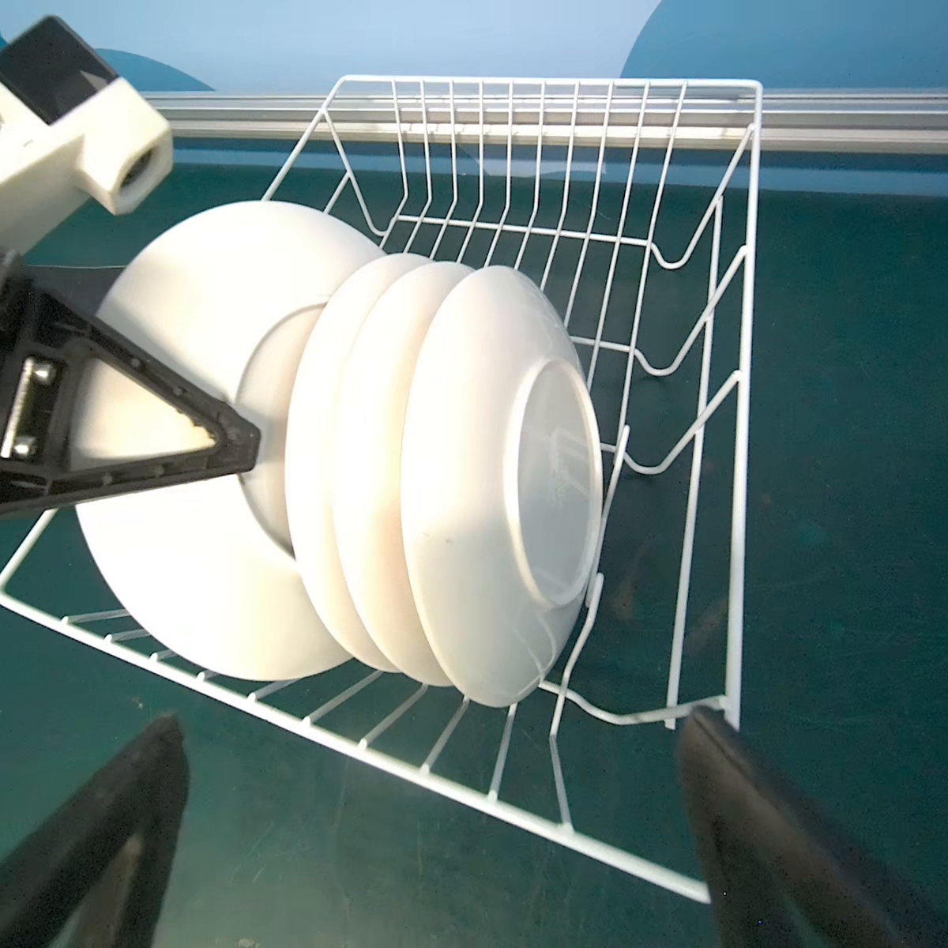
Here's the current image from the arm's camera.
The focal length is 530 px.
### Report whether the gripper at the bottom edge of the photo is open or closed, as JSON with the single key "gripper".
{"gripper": "open"}

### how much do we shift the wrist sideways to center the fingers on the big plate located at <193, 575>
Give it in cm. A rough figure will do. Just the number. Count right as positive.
-8

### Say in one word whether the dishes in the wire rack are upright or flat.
Upright

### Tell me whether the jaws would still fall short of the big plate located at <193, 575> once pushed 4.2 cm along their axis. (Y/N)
Y

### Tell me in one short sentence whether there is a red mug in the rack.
No, there is no red mug in the rack.

